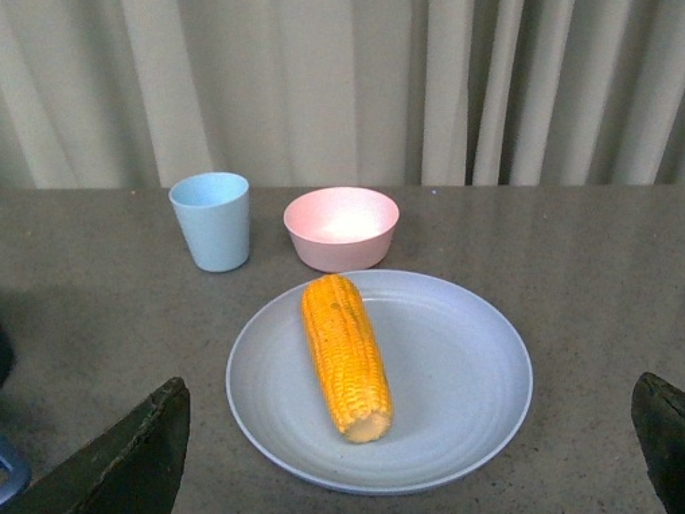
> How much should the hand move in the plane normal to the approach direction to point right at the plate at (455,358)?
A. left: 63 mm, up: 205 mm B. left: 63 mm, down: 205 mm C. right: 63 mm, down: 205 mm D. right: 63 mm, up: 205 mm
C
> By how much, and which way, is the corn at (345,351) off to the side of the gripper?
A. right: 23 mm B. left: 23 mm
B
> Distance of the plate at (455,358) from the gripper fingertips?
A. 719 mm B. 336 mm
B
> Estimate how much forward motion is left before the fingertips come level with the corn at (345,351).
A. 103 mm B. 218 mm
B
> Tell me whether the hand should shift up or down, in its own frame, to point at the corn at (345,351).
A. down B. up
A
